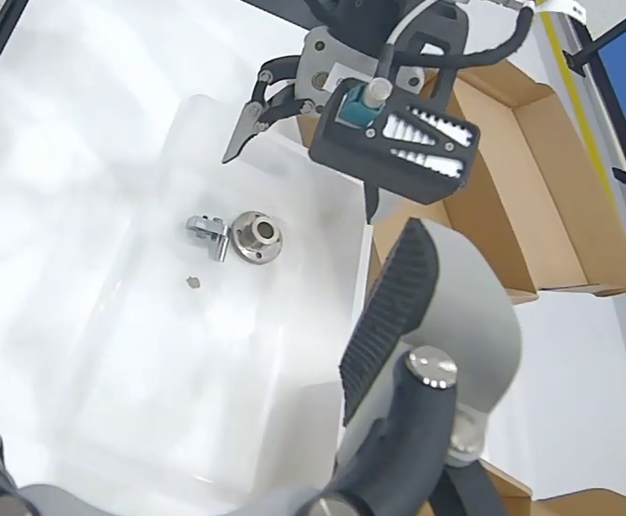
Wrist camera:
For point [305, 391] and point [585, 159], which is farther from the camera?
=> point [585, 159]
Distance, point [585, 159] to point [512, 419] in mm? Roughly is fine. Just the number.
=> 984
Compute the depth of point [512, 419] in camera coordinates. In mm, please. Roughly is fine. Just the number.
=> 1465
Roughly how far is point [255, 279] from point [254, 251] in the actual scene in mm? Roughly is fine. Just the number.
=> 27
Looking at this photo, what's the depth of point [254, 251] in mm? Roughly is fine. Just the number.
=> 438
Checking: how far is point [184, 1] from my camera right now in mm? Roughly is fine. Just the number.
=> 483
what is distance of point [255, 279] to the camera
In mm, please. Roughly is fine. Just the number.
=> 432
